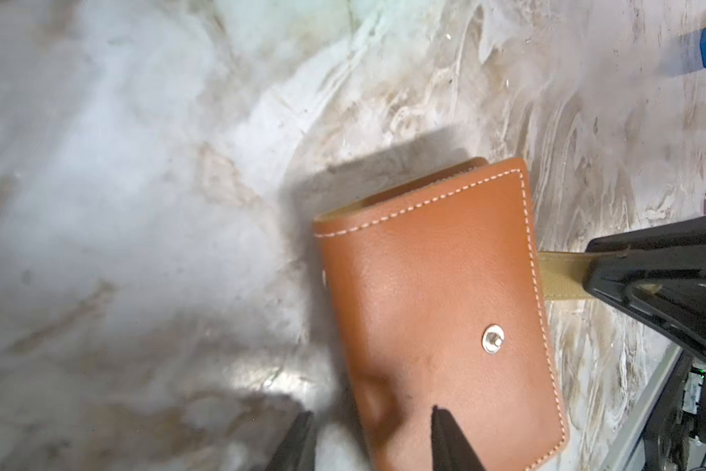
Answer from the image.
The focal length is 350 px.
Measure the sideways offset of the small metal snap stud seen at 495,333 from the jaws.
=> 4.1 centimeters right
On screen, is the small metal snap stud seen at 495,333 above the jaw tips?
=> yes
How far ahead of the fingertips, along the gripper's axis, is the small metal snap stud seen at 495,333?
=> 2.7 centimeters
